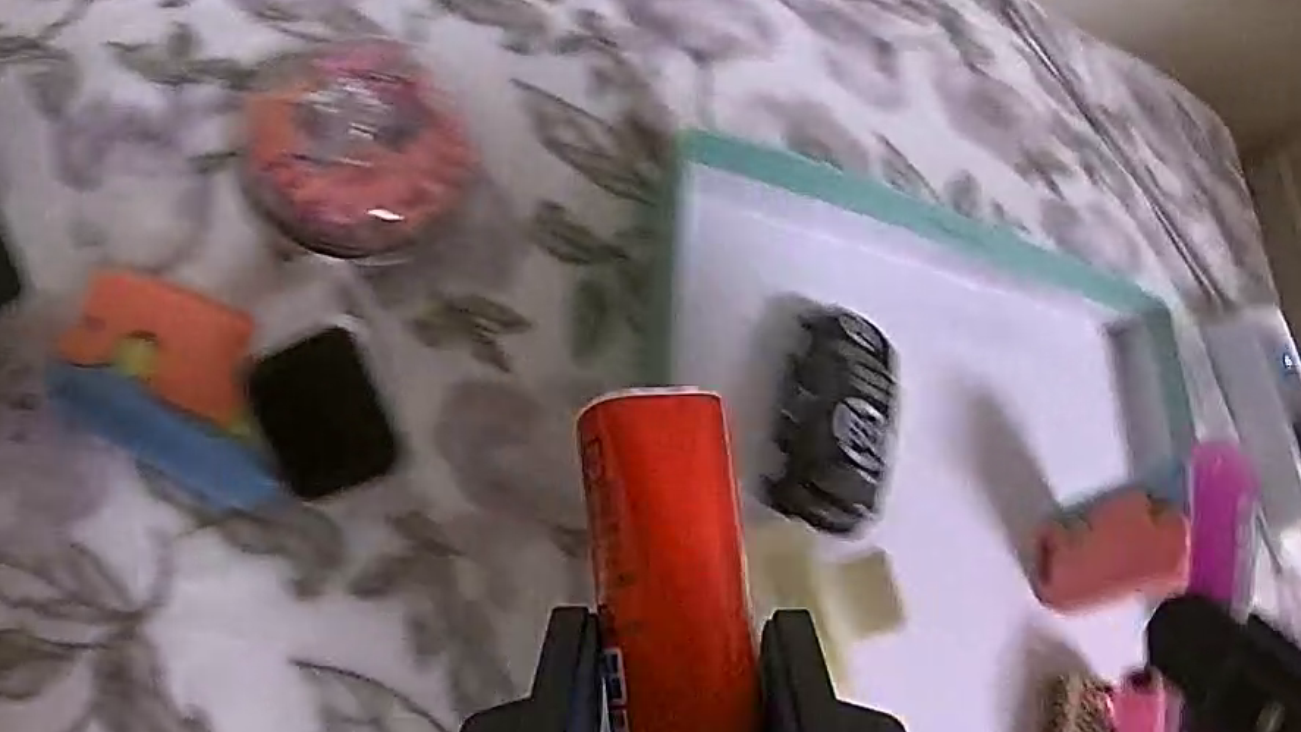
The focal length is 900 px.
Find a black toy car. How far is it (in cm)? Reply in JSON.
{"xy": [830, 420], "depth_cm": 25.4}
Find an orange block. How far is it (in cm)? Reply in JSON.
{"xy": [1109, 552], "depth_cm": 26.8}
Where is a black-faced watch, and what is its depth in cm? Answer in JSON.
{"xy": [324, 412], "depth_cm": 18.9}
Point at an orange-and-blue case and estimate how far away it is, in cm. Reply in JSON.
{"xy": [156, 376], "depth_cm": 19.4}
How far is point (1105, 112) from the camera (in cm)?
45.3
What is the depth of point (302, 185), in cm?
21.8
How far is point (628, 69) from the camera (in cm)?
31.4
